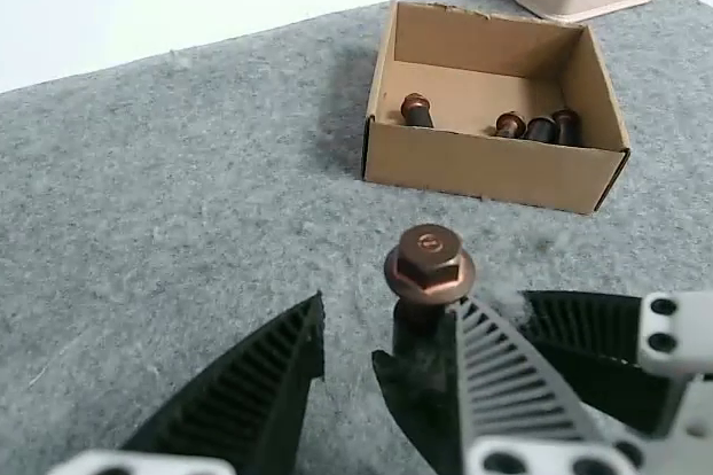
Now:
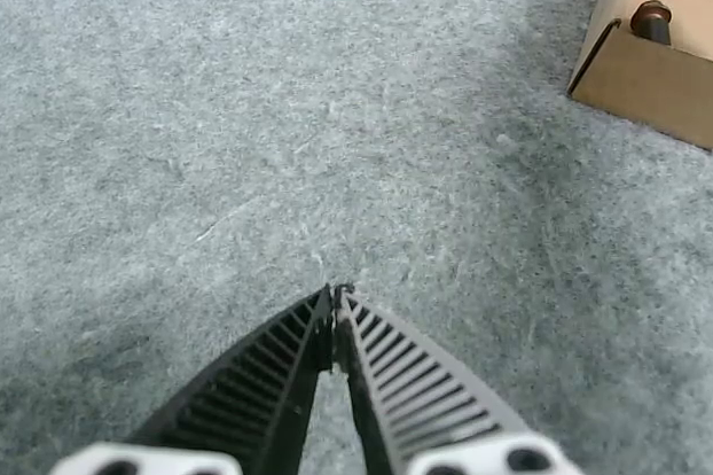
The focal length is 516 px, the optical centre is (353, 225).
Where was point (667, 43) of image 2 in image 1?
[427, 124]
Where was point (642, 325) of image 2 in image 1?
hidden
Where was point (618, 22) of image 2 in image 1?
[373, 116]
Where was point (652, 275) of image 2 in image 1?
hidden
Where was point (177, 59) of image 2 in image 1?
[1, 221]
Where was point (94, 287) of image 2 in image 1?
out of view
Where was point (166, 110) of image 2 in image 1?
out of view
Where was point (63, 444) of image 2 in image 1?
out of view
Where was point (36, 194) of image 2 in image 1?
out of view
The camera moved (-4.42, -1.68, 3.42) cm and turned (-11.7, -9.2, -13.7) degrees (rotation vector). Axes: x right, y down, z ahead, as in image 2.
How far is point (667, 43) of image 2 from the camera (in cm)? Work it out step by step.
Match in image 1: (427, 124)
Lens distortion: small
Without the rotation = (427, 124) rotated by (11.7, 9.2, 13.7) degrees = (559, 36)
Shift in x = 559 - 667 = -108 px
Pixels from centre = 559 - 353 = 206 px
Depth = (focal length · move right - pixels from centre · move ahead) / shift = (516 · (-4.42) - 206 · 3.42) / (-108) = (-2280.72 - 704.52) / (-108) = -2985.24 / (-108) = 27.6 cm
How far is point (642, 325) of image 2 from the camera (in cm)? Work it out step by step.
Match in image 1: hidden, so can't triangulate
Depth ≈ 22.1 cm
